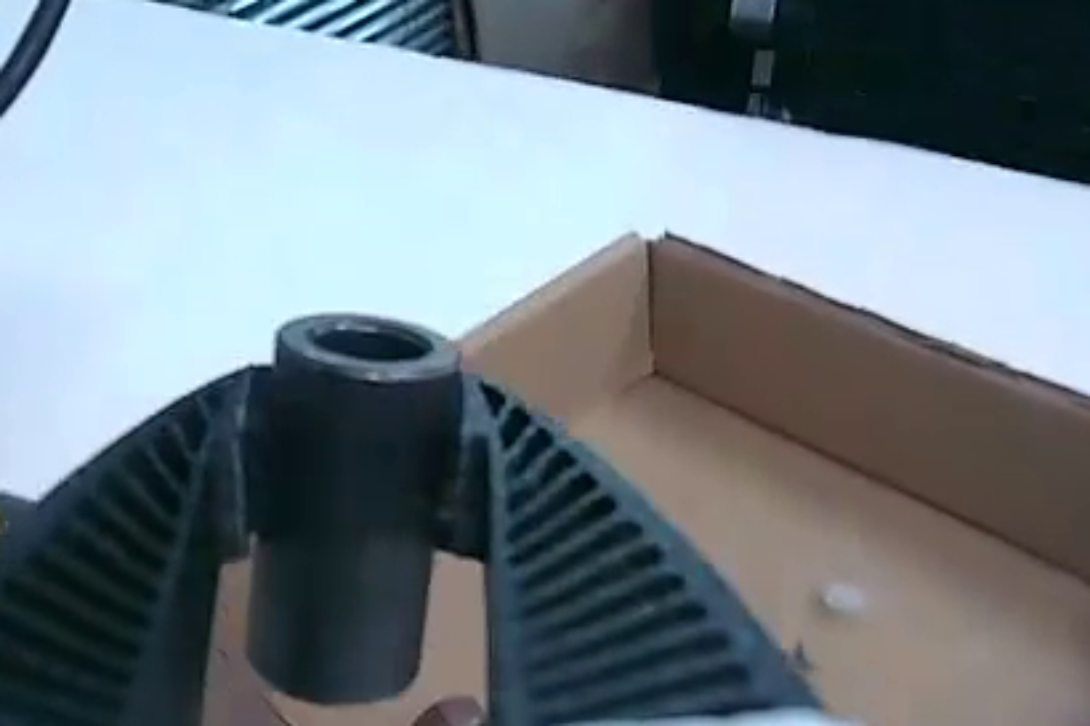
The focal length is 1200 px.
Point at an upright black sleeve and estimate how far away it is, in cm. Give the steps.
Pixel: (352, 503)
Opposite edges: (321, 703), (373, 319)
Size in the image = sqrt((373 - 321)^2 + (703 - 319)^2) = 388 px
Physical size: about 4.0 cm
Depth = focal length * physical size / size in the image = 1200 * 4.0 / 388 = 12.4 cm
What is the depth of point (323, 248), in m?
0.382
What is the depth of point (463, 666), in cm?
24.2
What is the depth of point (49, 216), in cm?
40.1
